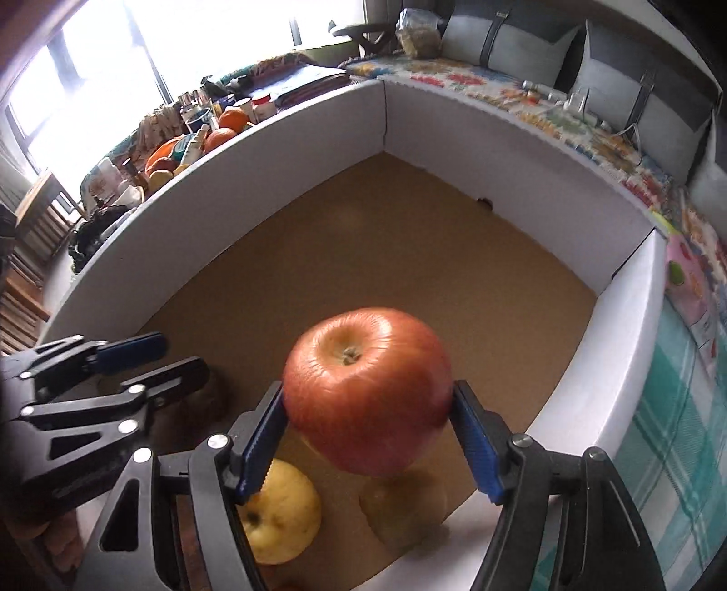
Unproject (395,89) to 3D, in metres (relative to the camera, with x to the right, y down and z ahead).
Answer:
(0.027, -0.222, 0.212)

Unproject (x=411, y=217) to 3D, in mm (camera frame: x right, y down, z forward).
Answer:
(38, -85, 237)

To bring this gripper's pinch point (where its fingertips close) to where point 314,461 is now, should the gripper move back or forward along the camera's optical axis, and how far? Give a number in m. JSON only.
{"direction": "forward", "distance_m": 0.028}

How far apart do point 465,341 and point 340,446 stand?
0.416ft

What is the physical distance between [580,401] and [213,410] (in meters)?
0.231

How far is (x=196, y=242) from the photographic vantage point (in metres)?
0.213

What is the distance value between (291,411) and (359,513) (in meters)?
0.102

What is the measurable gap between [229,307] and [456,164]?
0.242 meters

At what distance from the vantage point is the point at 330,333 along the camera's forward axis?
10.1 centimetres

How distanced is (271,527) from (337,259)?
0.630 feet

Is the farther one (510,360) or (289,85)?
(289,85)

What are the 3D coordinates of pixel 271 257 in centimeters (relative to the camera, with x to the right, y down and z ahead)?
(-8.3, -4.8, 22.9)

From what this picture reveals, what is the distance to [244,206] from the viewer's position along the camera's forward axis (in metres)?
0.227

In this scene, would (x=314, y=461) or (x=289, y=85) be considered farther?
(x=289, y=85)

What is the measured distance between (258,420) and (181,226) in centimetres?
19.5

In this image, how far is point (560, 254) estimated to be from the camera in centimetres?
20.2

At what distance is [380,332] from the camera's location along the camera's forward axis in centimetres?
9.5

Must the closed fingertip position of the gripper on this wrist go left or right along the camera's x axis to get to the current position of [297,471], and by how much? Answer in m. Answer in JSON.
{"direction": "left", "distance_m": 0.041}

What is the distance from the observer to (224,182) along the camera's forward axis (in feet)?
0.641

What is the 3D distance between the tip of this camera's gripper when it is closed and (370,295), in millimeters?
90

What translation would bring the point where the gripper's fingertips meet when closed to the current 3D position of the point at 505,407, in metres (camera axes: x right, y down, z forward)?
(0.089, 0.025, 0.032)

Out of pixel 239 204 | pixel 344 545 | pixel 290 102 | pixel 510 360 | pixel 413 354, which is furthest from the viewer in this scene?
pixel 290 102

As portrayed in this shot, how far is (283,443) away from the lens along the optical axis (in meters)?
0.163

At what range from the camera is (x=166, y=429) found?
0.164 meters

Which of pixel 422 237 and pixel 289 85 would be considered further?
pixel 289 85

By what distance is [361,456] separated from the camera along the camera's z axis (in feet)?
0.285

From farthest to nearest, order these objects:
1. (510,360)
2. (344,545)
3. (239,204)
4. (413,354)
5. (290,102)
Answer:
(290,102) → (239,204) → (510,360) → (344,545) → (413,354)
